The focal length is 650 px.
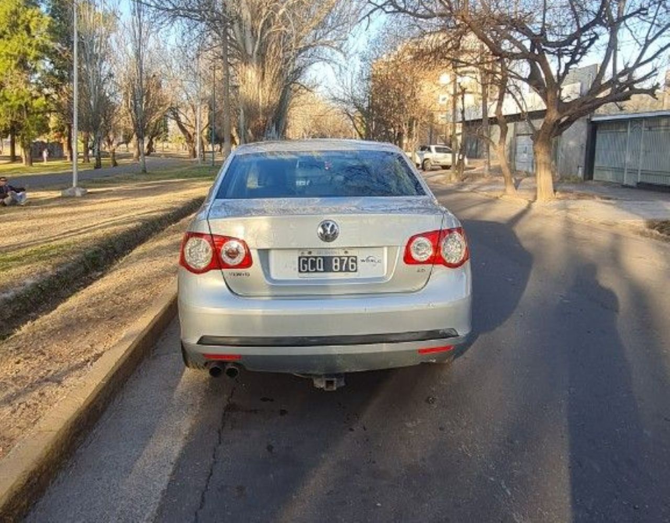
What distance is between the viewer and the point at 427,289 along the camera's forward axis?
12.4 feet

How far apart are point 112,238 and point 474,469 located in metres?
8.34

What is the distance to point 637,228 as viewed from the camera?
43.7ft

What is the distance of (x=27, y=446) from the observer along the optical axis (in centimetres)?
321

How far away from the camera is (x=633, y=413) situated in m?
4.02

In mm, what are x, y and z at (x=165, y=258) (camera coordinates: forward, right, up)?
(8711, -2261, 45)

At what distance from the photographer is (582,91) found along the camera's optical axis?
2958 centimetres

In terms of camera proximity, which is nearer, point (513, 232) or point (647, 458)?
point (647, 458)

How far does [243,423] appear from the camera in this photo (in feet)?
12.9

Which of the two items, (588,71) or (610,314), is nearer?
(610,314)

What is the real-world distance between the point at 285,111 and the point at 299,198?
32.1 metres

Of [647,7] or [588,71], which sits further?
[588,71]

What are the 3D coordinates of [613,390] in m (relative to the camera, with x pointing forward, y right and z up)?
(4.38, 1.87, -0.86)

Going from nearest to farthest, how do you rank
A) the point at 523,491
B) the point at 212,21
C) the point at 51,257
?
the point at 523,491, the point at 51,257, the point at 212,21

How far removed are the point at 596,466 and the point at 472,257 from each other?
6.19 metres

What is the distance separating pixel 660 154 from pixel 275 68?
16.5 metres

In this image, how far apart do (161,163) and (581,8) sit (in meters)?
45.8

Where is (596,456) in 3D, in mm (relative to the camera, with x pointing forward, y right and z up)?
(3475, 1392, -1038)

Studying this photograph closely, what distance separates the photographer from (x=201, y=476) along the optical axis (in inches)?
130

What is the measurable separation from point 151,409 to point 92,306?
2.47 metres

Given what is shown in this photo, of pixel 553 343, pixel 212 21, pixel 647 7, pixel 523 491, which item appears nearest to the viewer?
pixel 523 491

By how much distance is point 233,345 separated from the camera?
3.65 m

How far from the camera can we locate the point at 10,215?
1384 cm
